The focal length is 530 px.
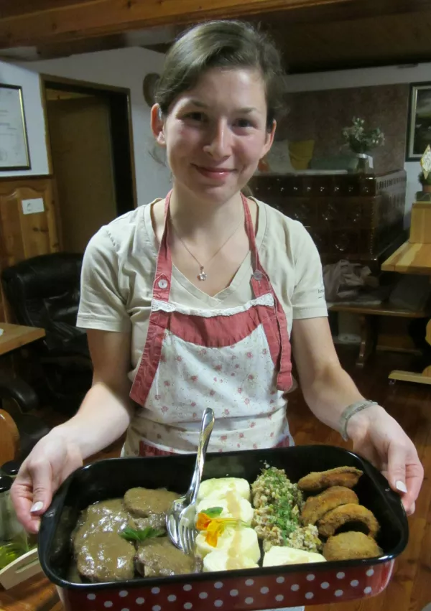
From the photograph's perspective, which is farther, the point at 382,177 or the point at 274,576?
the point at 382,177

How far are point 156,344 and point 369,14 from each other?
6.09ft

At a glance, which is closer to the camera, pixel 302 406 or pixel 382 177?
pixel 302 406

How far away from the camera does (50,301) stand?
306 cm

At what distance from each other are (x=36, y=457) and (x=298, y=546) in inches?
14.8

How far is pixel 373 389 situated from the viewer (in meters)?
3.23

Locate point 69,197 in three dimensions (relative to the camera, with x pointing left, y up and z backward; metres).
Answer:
(1.14, 0.84, -4.12)

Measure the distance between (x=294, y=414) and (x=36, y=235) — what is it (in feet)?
6.16

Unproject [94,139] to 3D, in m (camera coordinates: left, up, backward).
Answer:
(0.91, 1.25, -3.98)

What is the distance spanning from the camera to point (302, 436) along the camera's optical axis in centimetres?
271

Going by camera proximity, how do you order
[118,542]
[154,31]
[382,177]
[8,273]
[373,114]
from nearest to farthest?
[118,542] → [154,31] → [8,273] → [382,177] → [373,114]

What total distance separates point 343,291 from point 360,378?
2.06 ft

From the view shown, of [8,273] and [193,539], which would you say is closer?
[193,539]

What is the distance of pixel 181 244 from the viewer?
92 centimetres

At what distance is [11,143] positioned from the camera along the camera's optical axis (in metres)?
3.00

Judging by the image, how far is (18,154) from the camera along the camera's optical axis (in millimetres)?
3053

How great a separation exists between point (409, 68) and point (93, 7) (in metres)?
2.90

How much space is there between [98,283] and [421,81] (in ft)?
13.9

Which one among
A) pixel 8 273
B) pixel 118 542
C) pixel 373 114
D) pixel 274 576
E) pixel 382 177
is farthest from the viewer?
pixel 373 114

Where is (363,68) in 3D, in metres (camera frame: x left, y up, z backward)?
(-1.23, 1.97, -4.39)

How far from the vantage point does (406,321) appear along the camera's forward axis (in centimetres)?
379

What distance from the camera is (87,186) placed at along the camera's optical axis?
161 inches

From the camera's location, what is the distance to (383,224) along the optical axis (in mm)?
3812
